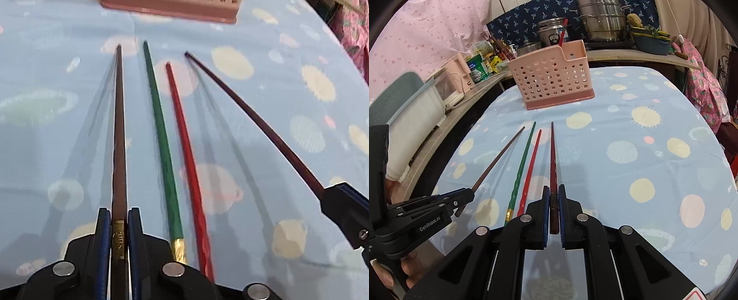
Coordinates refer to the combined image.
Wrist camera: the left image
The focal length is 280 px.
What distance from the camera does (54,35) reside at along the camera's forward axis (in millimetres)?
248

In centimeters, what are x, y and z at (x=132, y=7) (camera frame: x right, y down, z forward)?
(-5.6, -17.5, 30.2)

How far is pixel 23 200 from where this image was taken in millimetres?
160

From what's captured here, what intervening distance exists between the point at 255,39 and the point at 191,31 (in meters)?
0.096

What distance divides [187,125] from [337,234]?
0.181 m

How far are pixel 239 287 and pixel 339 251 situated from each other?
0.117 m

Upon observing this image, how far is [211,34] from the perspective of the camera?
1.053ft

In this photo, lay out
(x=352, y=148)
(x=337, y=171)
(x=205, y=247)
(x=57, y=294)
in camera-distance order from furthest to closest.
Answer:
(x=352, y=148), (x=337, y=171), (x=205, y=247), (x=57, y=294)

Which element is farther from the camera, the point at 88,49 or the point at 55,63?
the point at 88,49

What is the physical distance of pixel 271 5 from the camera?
0.449 metres

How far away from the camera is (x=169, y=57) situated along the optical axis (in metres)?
0.275

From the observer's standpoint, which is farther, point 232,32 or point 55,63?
point 232,32

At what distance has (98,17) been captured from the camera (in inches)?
11.08

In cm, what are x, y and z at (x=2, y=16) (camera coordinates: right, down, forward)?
(-20.5, -16.2, 24.4)

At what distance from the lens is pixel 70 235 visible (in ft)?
0.528

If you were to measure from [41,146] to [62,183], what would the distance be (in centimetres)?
3.5

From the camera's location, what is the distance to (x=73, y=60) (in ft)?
0.773
